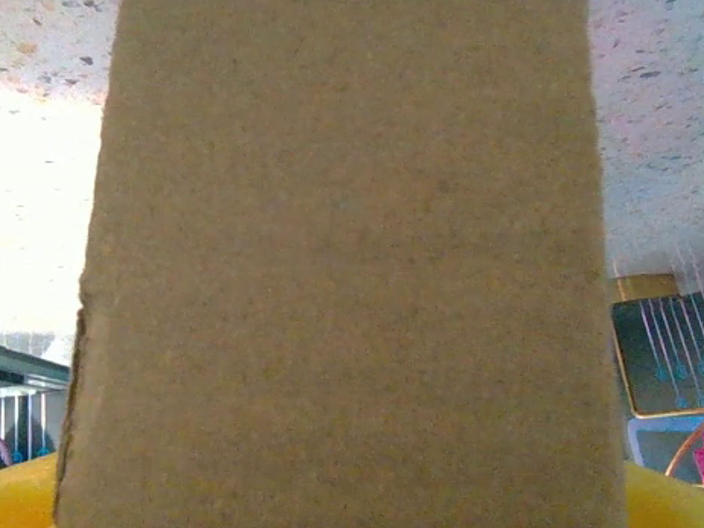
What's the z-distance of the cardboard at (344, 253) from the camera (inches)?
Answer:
About 2.3 inches
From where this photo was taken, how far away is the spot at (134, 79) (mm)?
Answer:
About 59 millimetres
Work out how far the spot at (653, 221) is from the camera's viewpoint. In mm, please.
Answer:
About 334 millimetres
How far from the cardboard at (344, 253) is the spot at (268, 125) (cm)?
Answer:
About 1.5 centimetres
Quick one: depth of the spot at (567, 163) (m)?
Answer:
About 0.060 metres
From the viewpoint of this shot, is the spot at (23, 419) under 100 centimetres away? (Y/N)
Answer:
Y
